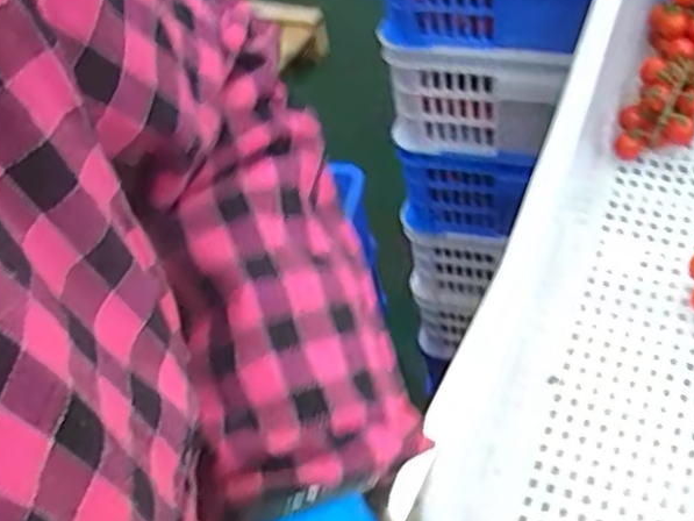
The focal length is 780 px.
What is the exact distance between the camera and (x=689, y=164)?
2.067 feet

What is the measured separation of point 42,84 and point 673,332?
0.486 metres

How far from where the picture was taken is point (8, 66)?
209 mm

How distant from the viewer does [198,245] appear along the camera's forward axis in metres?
0.351

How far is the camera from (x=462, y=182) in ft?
3.329

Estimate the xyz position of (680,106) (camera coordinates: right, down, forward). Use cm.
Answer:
(27.2, -12.6, 60.4)

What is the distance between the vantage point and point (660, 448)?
1.705ft

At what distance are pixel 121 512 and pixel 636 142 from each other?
21.53 inches

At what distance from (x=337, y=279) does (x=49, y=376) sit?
184mm

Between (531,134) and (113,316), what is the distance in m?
0.740

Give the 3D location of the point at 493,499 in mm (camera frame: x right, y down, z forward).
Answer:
(101, 165, 532)

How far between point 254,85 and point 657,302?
368 millimetres

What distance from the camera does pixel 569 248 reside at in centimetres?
61.5

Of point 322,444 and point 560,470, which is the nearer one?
point 322,444

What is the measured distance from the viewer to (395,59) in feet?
2.978

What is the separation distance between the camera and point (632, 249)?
60.9 cm

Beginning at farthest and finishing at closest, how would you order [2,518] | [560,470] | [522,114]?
[522,114] > [560,470] > [2,518]

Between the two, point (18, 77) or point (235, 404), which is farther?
point (235, 404)

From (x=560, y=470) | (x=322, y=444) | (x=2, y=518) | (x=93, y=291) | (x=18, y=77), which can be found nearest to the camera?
(x=2, y=518)

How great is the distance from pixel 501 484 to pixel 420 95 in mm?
540

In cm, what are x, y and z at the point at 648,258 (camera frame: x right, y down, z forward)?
(24.1, -0.1, 59.9)

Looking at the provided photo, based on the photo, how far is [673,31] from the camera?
2.135 ft

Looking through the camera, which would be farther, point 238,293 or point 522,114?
point 522,114
